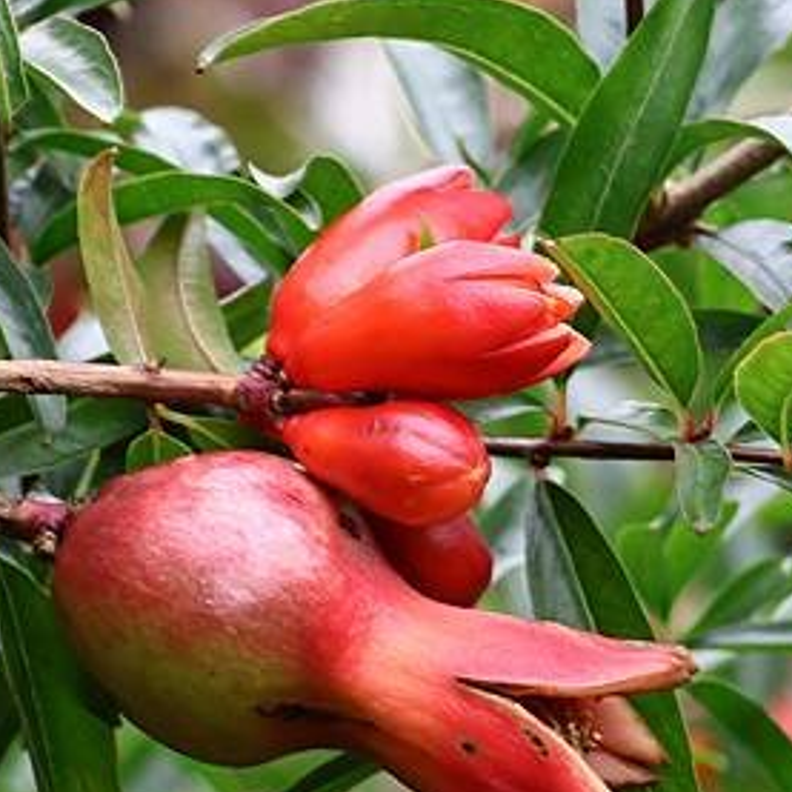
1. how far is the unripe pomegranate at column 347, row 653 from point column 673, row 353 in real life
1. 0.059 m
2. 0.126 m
1
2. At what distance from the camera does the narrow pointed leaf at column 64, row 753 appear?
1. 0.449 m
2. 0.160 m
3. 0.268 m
1
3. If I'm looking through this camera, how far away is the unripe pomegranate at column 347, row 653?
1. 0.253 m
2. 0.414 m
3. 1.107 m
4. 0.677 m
2
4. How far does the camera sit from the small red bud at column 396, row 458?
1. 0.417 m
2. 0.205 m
1
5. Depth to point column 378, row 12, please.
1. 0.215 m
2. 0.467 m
2
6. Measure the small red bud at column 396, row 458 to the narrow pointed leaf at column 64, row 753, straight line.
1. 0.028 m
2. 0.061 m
2
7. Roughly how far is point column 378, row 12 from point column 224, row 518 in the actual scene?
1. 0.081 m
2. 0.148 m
1
